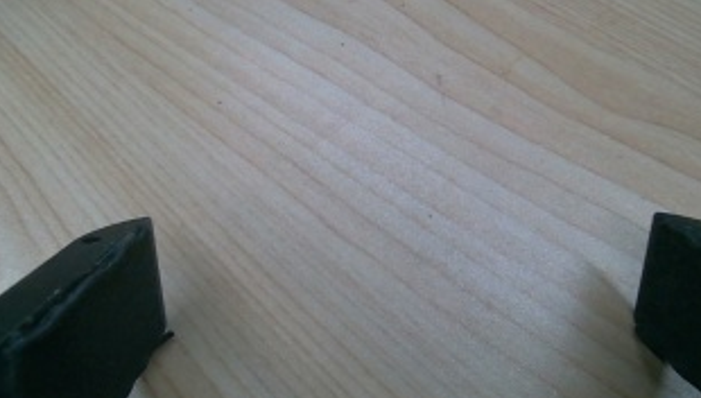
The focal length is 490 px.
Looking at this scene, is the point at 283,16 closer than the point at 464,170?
No

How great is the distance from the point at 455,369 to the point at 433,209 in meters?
0.034

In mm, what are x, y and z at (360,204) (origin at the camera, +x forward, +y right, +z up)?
(108, 2, -1)

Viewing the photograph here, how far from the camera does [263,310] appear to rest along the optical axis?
98 mm

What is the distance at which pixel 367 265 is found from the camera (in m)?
0.102

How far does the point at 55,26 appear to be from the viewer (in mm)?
133

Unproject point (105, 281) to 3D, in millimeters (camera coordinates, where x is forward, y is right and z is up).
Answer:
(64, -32, -11)

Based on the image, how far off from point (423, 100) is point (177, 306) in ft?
0.240

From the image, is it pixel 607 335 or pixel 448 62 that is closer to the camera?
pixel 607 335

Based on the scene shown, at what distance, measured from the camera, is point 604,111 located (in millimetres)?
119

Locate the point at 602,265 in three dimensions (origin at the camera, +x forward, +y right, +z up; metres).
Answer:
(0.101, 0.052, -0.014)

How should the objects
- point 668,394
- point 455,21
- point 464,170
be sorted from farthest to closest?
point 455,21 > point 464,170 > point 668,394

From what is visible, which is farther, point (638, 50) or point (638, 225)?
point (638, 50)

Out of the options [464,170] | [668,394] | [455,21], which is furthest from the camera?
[455,21]

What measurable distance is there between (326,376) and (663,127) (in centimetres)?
9.7

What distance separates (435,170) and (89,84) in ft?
0.292

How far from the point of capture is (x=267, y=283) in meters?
0.100

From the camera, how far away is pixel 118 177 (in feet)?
0.367

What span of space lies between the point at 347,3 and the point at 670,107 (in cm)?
8.7

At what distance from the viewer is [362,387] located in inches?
3.59

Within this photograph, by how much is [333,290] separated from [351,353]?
0.013m

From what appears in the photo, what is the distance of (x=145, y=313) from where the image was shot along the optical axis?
7.5 cm

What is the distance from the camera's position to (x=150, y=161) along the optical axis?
4.48 inches
